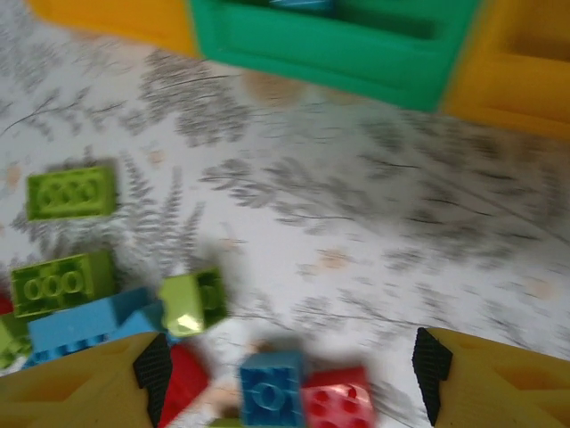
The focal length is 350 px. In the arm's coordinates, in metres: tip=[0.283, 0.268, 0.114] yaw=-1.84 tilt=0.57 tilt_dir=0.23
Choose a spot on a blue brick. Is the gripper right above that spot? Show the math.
Blue brick: pixel (272, 376)
Going straight down, the gripper lands at: (343, 288)
Gap right in the picture ≈ -0.036 m
Gap up in the picture ≈ -0.045 m
Picture right, in the arm's axes = (cos(yaw), sin(yaw)) = (cos(-1.84), sin(-1.84)) = (-0.266, -0.964)
Picture up, in the arm's axes = (-sin(yaw), cos(yaw)) = (0.964, -0.266)
Move = gap right · picture right + gap up · picture up = -0.036 · (-0.266, -0.964) + (-0.045) · (0.964, -0.266) = (-0.034, 0.047) m
New position = tip + move = (0.283, 0.268) + (-0.034, 0.047) = (0.249, 0.315) m
Distance to move = √((-0.034)² + 0.047²) = 0.058 m
Lined up (within 0.02 m)? 0.058 ≥ 0.02, so no
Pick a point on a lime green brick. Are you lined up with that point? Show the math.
Lime green brick: pixel (192, 298)
Going straight down, the gripper lands at: (343, 288)
Gap right in the picture ≈ -0.073 m
Gap up in the picture ≈ -0.002 m
Picture right, in the arm's axes = (cos(yaw), sin(yaw)) = (cos(-1.84), sin(-1.84)) = (-0.266, -0.964)
Picture up, in the arm's axes = (-sin(yaw), cos(yaw)) = (0.964, -0.266)
Move = gap right · picture right + gap up · picture up = -0.073 · (-0.266, -0.964) + (-0.002) · (0.964, -0.266) = (0.017, 0.071) m
New position = tip + move = (0.283, 0.268) + (0.017, 0.071) = (0.300, 0.339) m
Distance to move = √(0.017² + 0.071²) = 0.073 m
Lined up (within 0.02 m)? 0.073 ≥ 0.02, so no
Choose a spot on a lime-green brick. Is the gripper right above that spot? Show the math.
Lime-green brick: pixel (72, 193)
Going straight down, the gripper lands at: (343, 288)
Gap right in the picture ≈ -0.174 m
Gap up in the picture ≈ 0.058 m
Picture right, in the arm's axes = (cos(yaw), sin(yaw)) = (cos(-1.84), sin(-1.84)) = (-0.266, -0.964)
Picture up, in the arm's axes = (-sin(yaw), cos(yaw)) = (0.964, -0.266)
Move = gap right · picture right + gap up · picture up = -0.174 · (-0.266, -0.964) + 0.058 · (0.964, -0.266) = (0.102, 0.152) m
New position = tip + move = (0.283, 0.268) + (0.102, 0.152) = (0.385, 0.420) m
Distance to move = √(0.102² + 0.152²) = 0.183 m
Lined up (within 0.02 m)? 0.183 ≥ 0.02, so no
